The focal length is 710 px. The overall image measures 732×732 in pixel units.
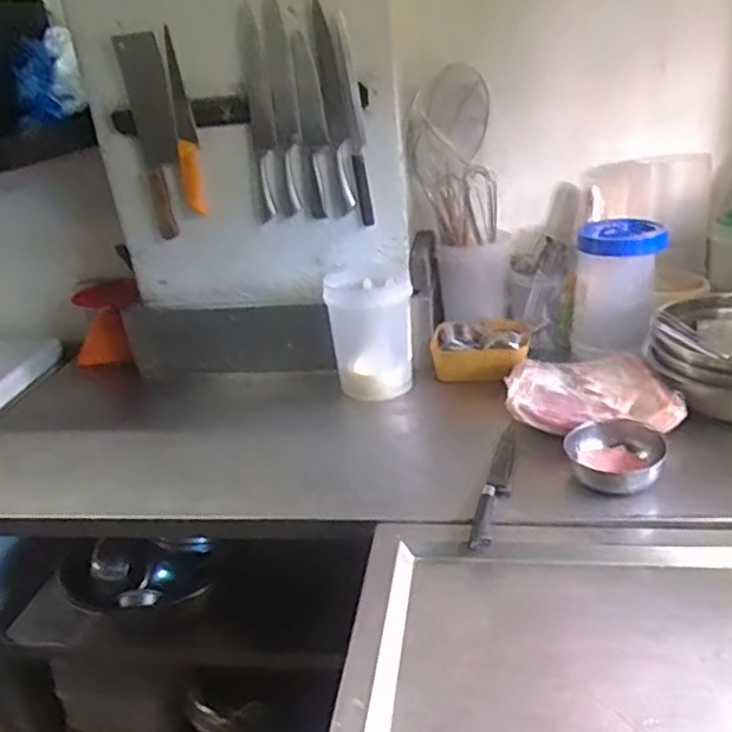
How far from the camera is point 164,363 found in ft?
5.499

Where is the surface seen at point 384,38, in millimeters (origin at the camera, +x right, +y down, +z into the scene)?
(37, -615, 1376)

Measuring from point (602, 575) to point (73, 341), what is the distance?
1.658m

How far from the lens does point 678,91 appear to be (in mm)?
1550

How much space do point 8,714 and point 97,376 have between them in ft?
2.860

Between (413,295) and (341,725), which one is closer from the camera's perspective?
(341,725)

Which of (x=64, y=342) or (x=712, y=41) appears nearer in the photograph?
(x=712, y=41)

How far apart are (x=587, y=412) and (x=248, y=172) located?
87.7cm

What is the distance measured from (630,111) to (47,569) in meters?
1.590

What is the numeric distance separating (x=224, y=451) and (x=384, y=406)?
332 mm

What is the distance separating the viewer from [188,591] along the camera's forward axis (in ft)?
4.677

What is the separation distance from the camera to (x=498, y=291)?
1615 millimetres

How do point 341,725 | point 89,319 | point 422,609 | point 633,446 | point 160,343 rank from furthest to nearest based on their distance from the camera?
point 89,319 > point 160,343 > point 633,446 > point 422,609 > point 341,725

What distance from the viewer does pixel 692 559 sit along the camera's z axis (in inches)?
37.48

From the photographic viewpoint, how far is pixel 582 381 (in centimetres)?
122.8

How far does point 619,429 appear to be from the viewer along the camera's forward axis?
111.9 cm

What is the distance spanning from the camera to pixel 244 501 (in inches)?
52.07

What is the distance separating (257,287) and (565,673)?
3.488 ft

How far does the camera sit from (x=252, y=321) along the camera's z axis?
5.327ft

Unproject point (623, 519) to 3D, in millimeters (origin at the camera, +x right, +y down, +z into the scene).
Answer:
(374, 223, 1002)

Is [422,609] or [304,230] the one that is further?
[304,230]

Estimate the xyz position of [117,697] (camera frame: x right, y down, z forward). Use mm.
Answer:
(-600, 800, 1674)

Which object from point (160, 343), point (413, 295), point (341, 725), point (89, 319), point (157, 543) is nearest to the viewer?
point (341, 725)
